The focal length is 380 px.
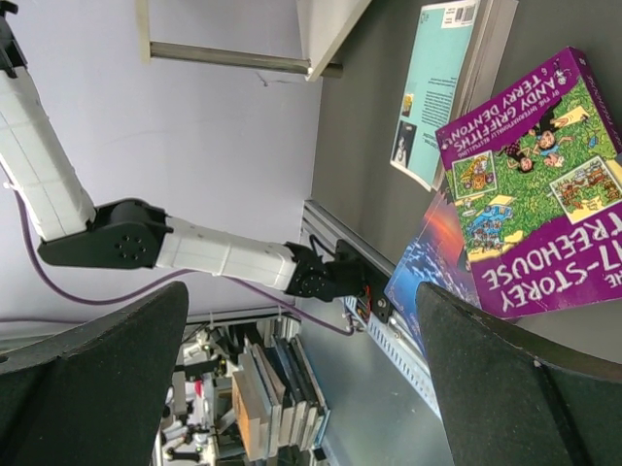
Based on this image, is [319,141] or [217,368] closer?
[319,141]

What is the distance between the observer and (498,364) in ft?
0.284

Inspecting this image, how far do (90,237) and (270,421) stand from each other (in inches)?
22.45

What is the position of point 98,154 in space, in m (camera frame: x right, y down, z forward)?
(-0.406, -0.156, 0.722)

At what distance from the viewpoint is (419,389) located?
1.728ft

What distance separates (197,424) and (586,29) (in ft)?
10.941

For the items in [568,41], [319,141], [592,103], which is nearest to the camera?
[592,103]

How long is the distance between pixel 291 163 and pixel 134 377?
0.795 m

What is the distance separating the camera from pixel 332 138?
2.505 ft

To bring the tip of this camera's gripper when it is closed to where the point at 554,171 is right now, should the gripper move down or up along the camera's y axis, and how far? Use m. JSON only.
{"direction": "up", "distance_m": 0.072}

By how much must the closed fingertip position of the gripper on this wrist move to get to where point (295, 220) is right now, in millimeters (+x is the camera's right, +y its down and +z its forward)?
(-32, -58, 782)

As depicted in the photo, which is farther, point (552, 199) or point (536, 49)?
point (536, 49)

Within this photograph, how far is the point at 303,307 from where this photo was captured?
0.947 metres

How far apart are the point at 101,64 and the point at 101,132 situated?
0.119 metres

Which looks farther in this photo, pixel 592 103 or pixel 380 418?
pixel 380 418

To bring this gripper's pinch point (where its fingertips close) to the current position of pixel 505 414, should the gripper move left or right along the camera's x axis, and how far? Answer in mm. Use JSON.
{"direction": "right", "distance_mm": 47}

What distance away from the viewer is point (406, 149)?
0.498m

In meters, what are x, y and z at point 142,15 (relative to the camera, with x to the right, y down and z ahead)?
(-0.221, -0.290, 0.493)

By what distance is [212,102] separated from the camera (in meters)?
0.763

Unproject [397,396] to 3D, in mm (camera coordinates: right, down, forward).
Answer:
(132, 245, 579)

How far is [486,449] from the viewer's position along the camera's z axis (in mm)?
92

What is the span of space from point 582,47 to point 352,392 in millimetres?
625

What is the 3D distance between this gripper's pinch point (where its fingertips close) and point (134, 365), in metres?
0.066

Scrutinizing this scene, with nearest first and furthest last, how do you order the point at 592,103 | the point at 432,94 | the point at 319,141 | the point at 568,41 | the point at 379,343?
the point at 592,103 → the point at 568,41 → the point at 432,94 → the point at 379,343 → the point at 319,141

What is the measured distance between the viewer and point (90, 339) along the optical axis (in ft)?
0.287

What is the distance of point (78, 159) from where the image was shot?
713 millimetres

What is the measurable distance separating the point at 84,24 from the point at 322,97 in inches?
17.53
